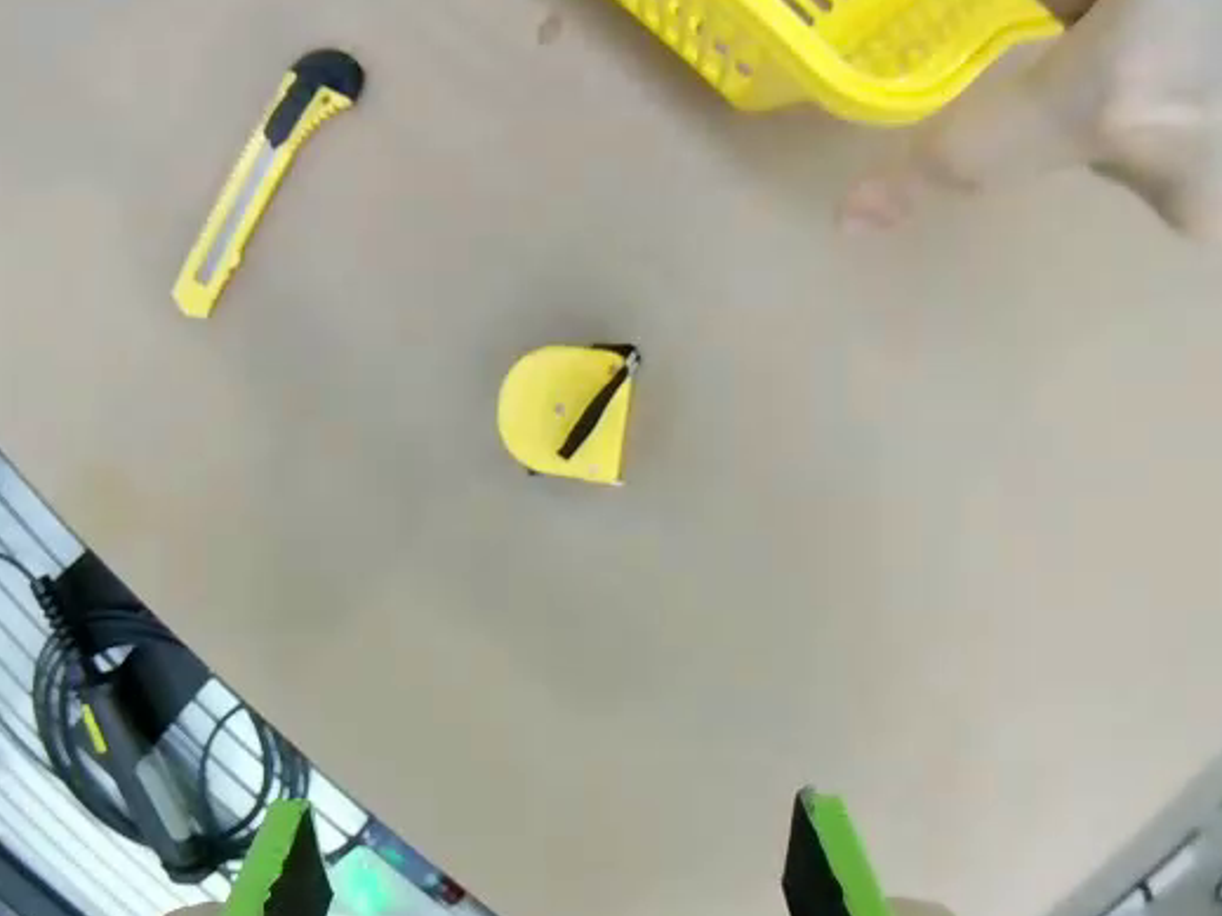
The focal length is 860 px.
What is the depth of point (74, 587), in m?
0.573
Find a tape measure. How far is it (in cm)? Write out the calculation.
Location: (566, 415)
Edge pixels: (497, 397), (627, 416)
Apparent size = √((627 − 497)² + (416 − 397)²) = 131 px
True size ≈ 5.8 cm
Distance from the camera = focal length × true size ÷ apparent size = 860 × 5.8 ÷ 131 = 38.1 cm
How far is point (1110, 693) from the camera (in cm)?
42.5
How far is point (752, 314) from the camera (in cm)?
37.8
